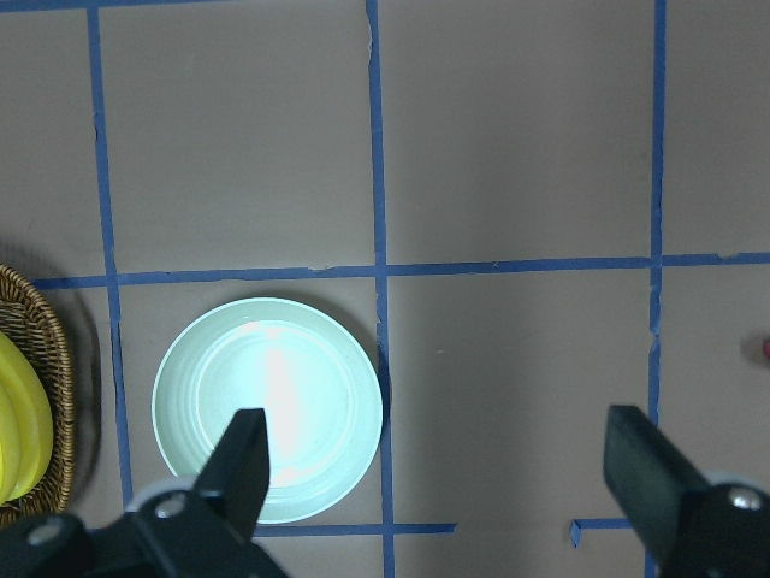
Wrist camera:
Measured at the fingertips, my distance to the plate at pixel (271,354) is 0.352m.
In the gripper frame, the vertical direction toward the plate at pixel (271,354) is down.
